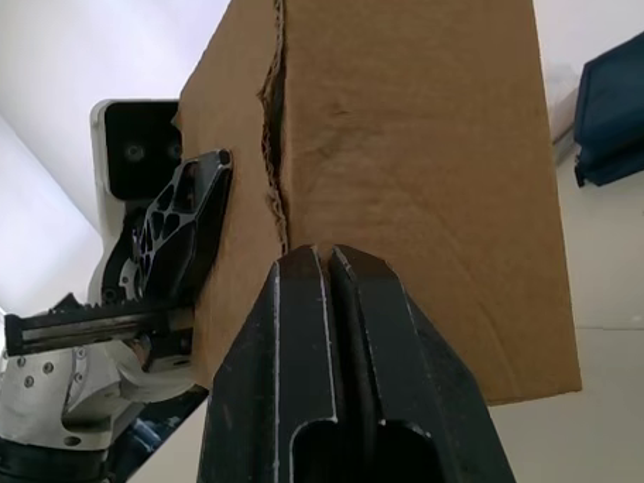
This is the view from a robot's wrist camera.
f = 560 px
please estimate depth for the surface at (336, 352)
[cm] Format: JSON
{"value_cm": 6.7}

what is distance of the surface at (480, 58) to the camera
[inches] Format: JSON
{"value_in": 5.3}

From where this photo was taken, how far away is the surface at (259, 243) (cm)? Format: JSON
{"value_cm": 11.9}

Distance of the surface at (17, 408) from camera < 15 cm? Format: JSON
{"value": false}

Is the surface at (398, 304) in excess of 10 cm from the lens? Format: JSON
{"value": false}

